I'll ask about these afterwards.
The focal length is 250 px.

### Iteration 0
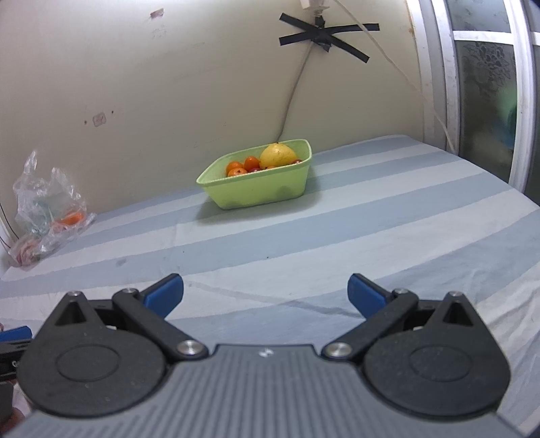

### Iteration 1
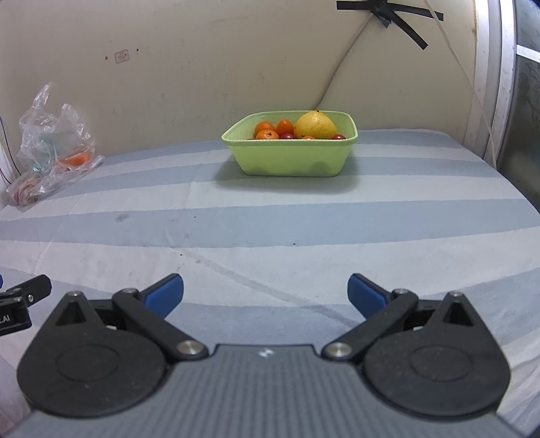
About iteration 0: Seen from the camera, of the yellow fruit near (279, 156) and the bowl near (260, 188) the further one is the yellow fruit.
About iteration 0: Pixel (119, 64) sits 0.407 meters from the camera.
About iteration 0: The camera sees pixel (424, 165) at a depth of 0.365 meters.
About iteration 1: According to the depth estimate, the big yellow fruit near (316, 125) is 0.350 meters from the camera.
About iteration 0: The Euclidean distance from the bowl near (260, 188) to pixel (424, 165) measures 0.288 meters.
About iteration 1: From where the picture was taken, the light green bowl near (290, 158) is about 0.302 meters away.
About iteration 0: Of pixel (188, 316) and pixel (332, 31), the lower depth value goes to pixel (188, 316).
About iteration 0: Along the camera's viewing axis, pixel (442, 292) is 0.168 meters out.
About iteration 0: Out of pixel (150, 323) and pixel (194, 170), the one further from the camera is pixel (194, 170).
